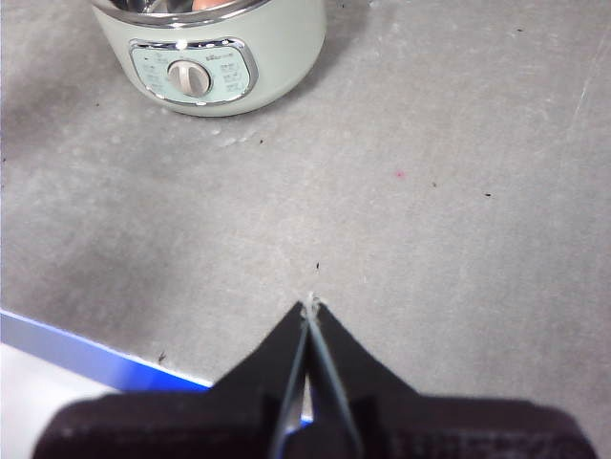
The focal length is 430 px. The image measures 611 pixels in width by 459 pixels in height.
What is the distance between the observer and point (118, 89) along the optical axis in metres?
0.532

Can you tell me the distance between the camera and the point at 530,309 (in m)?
0.375

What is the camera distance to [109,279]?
41.9 centimetres

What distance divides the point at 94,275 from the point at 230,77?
235 millimetres

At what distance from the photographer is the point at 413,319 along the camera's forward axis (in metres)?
0.379

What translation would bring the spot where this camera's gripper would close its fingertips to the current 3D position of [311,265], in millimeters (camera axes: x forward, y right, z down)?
(277, -1, 10)

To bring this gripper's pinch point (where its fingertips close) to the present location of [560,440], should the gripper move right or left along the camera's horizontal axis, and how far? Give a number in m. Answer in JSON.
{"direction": "right", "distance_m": 0.032}

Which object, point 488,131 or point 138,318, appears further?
point 488,131

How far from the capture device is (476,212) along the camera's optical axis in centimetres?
42.1

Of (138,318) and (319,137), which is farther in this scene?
(319,137)

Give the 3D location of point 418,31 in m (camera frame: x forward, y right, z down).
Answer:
(0.538, 0.131, -0.245)

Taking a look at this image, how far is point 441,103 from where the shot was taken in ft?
1.590

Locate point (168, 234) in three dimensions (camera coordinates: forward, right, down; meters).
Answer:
(0.437, -0.147, 0.007)

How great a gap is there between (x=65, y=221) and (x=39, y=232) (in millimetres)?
27

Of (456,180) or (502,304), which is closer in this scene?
(502,304)

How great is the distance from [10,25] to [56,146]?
0.838ft

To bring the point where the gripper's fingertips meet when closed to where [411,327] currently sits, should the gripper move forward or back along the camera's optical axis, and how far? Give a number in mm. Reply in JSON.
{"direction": "forward", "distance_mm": 242}

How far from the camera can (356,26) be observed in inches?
21.67

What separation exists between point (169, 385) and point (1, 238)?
247 millimetres

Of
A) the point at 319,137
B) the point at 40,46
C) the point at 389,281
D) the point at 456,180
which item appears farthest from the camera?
the point at 40,46

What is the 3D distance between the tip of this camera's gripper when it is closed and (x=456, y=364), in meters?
0.270

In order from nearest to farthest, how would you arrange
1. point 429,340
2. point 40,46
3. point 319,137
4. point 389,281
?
point 429,340 < point 389,281 < point 319,137 < point 40,46

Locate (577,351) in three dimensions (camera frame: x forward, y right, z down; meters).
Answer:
(0.357, 0.218, 0.102)

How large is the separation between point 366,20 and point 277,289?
1.216 ft

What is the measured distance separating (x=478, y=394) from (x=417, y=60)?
1.226ft

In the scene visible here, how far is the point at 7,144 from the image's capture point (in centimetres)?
50.4

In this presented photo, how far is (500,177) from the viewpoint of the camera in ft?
1.432
